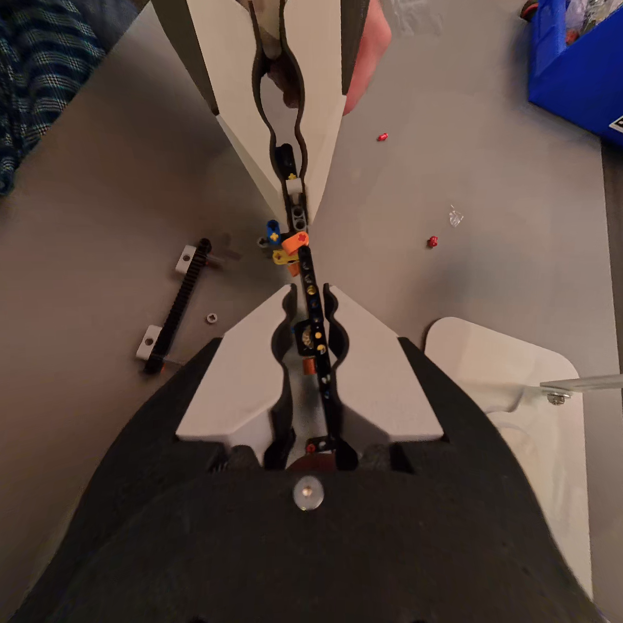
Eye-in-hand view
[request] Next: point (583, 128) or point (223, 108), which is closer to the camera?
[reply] Point (223, 108).
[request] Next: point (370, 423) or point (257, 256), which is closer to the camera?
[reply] Point (370, 423).
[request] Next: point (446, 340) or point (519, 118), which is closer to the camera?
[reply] Point (446, 340).
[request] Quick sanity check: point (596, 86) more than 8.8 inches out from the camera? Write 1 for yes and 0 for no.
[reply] 1
